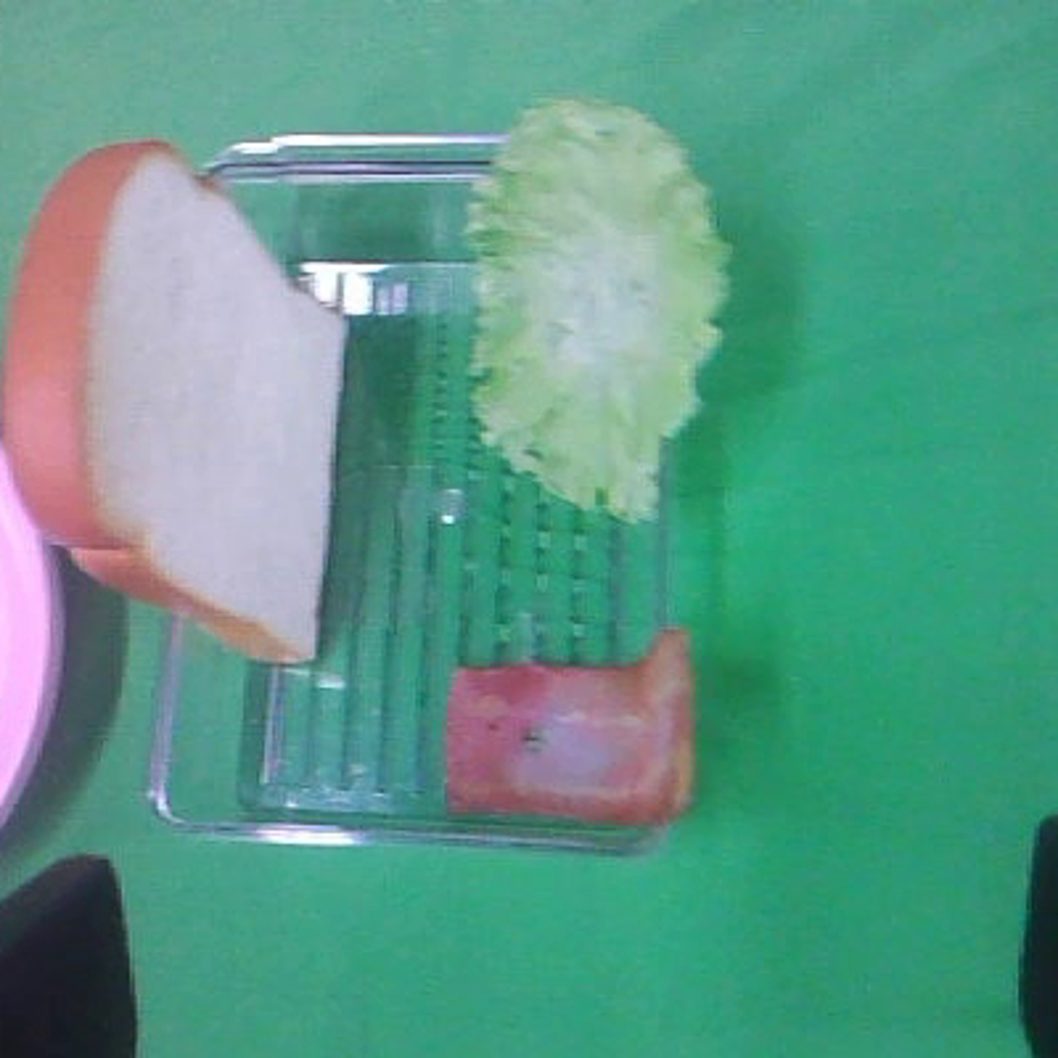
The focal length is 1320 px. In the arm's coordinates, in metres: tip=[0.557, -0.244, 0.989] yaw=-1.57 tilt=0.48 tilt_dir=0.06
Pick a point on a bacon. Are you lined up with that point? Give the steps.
Bacon: pixel (585, 741)
Going straight down, the gripper lands at: (557, 803)
Gap right in the image ≈ 0.008 m
Gap up in the image ≈ 0.017 m
Image right, in the arm's axes = (cos(yaw), sin(yaw)) = (cos(-1.57), sin(-1.57)) = (0.001, -1.000)
Image up, in the arm's axes = (-sin(yaw), cos(yaw)) = (1.000, 0.001)
Move = gap right × image right + gap up × image up = 0.008 × (0.001, -1.000) + 0.017 × (1.000, 0.001) = (0.017, -0.008) m
Target = tip + move = (0.557, -0.244) + (0.017, -0.008) = (0.574, -0.252) m
Distance to move = √(0.017² + (-0.008)²) = 0.019 m
Lined up (within 0.02 m)? 0.019 < 0.02, so yes
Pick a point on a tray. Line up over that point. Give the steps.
Tray: pixel (461, 567)
Going straight down, the gripper lands at: (557, 803)
Gap right in the image ≈ -0.029 m
Gap up in the image ≈ 0.068 m
Image right, in the arm's axes = (cos(yaw), sin(yaw)) = (cos(-1.57), sin(-1.57)) = (0.001, -1.000)
Image up, in the arm's axes = (-sin(yaw), cos(yaw)) = (1.000, 0.001)
Move = gap right × image right + gap up × image up = -0.029 × (0.001, -1.000) + 0.068 × (1.000, 0.001) = (0.068, 0.029) m
Target = tip + move = (0.557, -0.244) + (0.068, 0.029) = (0.625, -0.215) m
Distance to move = √(0.068² + 0.029²) = 0.074 m
Lined up to begin with (within 0.02 m)? 0.074 ≥ 0.02, so no
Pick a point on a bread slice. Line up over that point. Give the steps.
Bread slice: pixel (167, 371)
Going straight down, the gripper lands at: (557, 803)
Gap right in the image ≈ -0.089 m
Gap up in the image ≈ 0.100 m
Image right, in the arm's axes = (cos(yaw), sin(yaw)) = (cos(-1.57), sin(-1.57)) = (0.001, -1.000)
Image up, in the arm's axes = (-sin(yaw), cos(yaw)) = (1.000, 0.001)
Move = gap right × image right + gap up × image up = -0.089 × (0.001, -1.000) + 0.100 × (1.000, 0.001) = (0.100, 0.089) m
Target = tip + move = (0.557, -0.244) + (0.100, 0.089) = (0.657, -0.155) m
Distance to move = √(0.100² + 0.089²) = 0.134 m
Lined up to begin with (within 0.02 m)? 0.134 ≥ 0.02, so no
